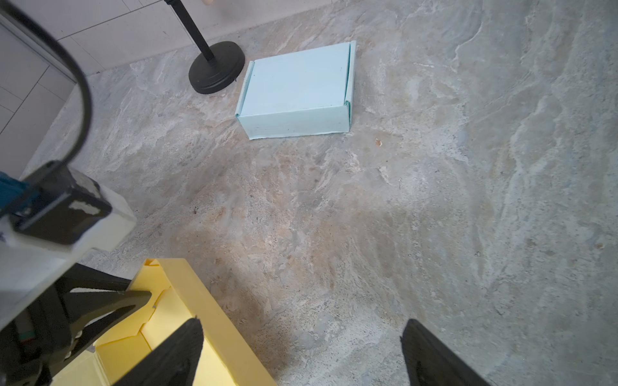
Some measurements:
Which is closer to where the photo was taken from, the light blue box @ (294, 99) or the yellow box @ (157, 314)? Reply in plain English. The yellow box, I think.
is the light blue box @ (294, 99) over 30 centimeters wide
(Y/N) N
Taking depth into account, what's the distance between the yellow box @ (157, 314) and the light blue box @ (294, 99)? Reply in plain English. Looks like 28.4 centimeters.
